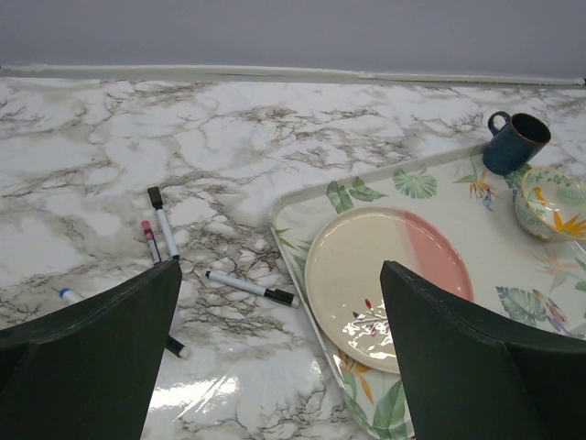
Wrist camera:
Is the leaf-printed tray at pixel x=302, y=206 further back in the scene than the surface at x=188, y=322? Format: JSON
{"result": true}

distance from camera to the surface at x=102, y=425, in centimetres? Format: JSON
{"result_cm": 9.1}

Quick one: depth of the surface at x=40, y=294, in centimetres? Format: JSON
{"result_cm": 37.6}

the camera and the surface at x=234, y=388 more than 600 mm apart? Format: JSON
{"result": false}

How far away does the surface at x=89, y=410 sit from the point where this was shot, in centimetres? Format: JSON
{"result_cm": 8.5}

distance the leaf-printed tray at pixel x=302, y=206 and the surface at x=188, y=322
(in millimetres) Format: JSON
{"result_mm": 204}

